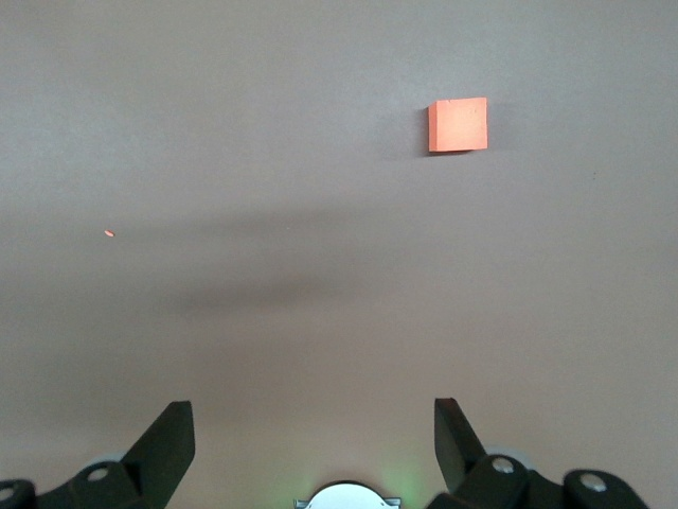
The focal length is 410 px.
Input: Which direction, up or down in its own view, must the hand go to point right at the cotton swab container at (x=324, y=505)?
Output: I can't see the cotton swab container here.
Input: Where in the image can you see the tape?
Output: I can't spot any tape.
